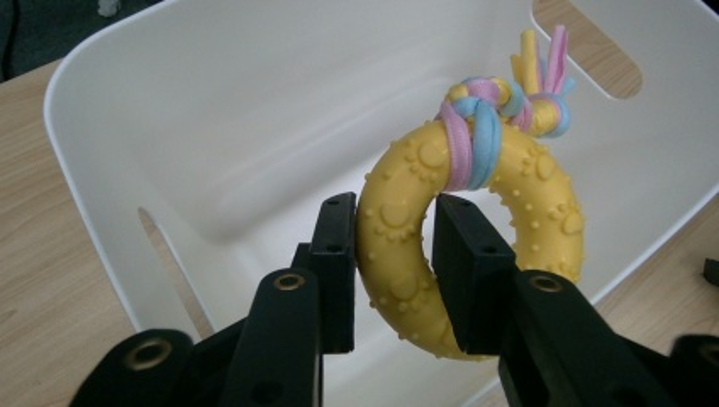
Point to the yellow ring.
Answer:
(399,241)

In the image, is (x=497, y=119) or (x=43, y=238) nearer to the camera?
(x=497, y=119)

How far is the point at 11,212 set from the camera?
259 millimetres

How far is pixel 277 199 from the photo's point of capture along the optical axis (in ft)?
0.877

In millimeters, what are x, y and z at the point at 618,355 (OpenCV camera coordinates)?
(37, 22, 53)

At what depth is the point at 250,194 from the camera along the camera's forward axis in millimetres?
265

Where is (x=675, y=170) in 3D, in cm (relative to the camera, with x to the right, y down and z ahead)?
(16.3, -1.7, 18.9)

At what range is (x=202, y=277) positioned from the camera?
216 millimetres

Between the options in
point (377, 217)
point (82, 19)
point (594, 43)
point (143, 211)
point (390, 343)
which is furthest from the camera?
point (82, 19)

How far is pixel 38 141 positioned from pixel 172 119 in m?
0.174

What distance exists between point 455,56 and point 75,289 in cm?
31.9

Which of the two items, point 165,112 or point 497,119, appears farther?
point 165,112

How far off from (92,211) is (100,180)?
0.076 feet

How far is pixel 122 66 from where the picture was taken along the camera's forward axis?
0.149 m

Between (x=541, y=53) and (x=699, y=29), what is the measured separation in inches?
2.96

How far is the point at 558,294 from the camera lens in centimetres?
6.6

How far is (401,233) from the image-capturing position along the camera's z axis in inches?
3.36

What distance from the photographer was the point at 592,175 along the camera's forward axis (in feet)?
0.808
